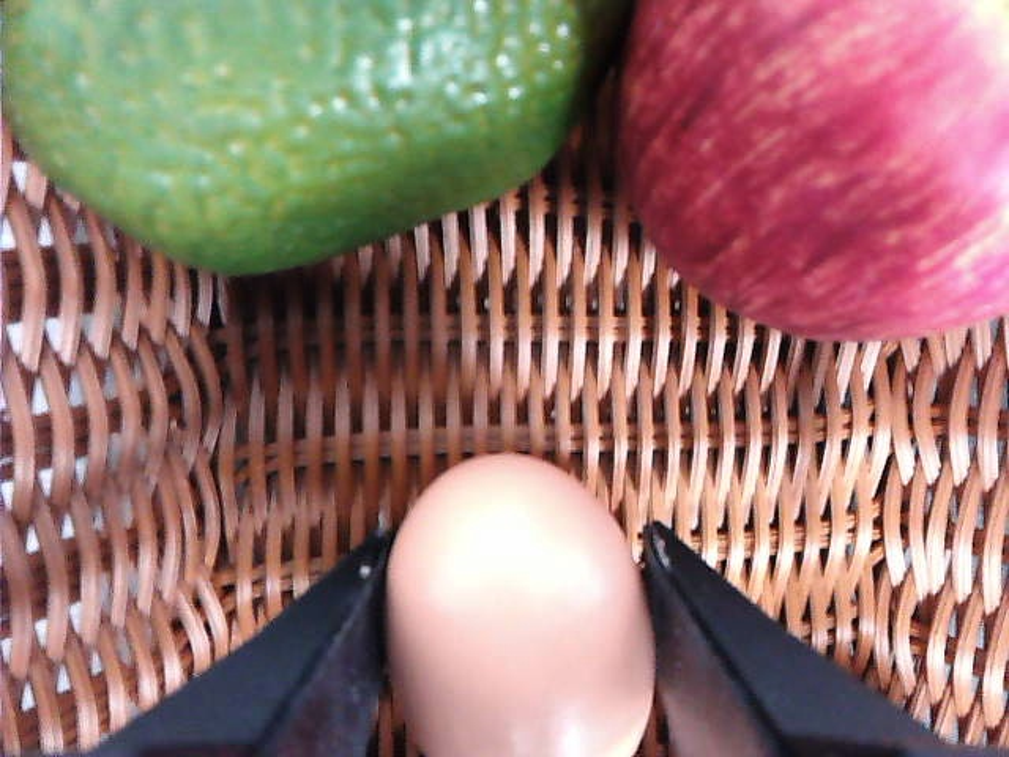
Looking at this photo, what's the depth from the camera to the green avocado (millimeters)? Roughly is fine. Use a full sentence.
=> The green avocado lies at roughly 79mm from the camera.
